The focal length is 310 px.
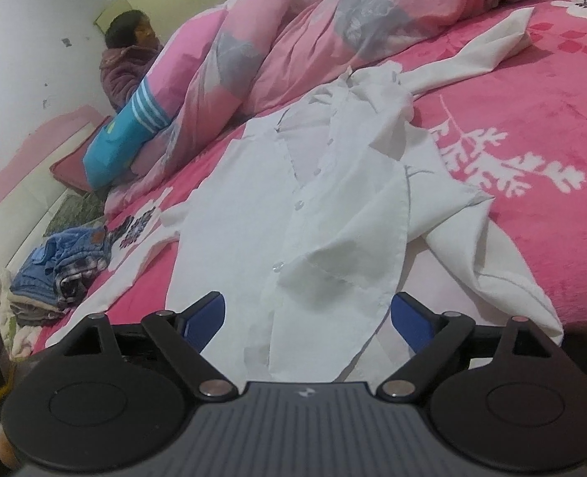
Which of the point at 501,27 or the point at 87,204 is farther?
the point at 87,204

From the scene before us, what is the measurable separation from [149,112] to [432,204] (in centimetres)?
81.0

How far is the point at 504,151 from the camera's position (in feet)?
0.676

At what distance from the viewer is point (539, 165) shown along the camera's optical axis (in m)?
0.175

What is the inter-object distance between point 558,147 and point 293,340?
10.16 inches

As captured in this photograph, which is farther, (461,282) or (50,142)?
(50,142)

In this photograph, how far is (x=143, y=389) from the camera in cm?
5.4

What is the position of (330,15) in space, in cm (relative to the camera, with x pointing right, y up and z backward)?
(8.3, 51.8, -58.2)

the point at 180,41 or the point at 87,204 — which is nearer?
the point at 180,41

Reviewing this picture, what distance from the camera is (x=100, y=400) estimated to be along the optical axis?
1.89 inches

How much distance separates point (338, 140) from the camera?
1.250 feet

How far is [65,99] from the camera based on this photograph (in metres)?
1.323

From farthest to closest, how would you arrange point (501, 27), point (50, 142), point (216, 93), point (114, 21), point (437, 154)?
point (50, 142), point (114, 21), point (216, 93), point (501, 27), point (437, 154)

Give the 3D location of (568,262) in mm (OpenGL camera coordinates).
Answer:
(157, -16, -125)

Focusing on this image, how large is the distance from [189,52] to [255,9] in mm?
219

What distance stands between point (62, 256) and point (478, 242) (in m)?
0.858

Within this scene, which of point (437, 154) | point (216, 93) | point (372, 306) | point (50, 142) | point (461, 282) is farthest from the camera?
point (50, 142)

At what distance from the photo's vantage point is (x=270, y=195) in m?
0.394

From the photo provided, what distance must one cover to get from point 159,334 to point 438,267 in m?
0.165

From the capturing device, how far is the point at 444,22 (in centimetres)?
46.1

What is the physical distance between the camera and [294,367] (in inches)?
7.79

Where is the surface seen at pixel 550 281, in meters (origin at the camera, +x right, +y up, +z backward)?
(0.141, -0.026, -0.127)

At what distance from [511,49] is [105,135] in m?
1.046
